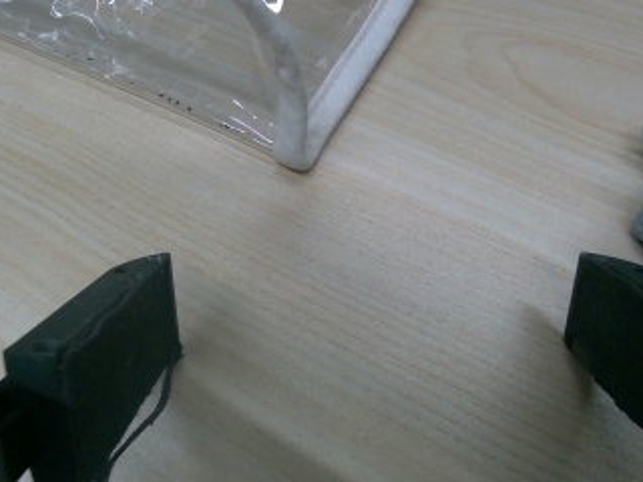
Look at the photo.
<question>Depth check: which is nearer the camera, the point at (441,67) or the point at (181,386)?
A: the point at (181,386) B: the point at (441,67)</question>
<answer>A: the point at (181,386)</answer>
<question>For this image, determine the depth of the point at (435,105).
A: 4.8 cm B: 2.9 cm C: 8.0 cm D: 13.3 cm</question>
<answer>D: 13.3 cm</answer>
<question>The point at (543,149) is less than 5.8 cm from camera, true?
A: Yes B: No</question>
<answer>B: No</answer>
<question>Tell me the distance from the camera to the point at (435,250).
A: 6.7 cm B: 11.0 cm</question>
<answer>B: 11.0 cm</answer>
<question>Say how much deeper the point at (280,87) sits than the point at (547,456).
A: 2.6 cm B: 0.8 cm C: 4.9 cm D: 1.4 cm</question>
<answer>C: 4.9 cm</answer>
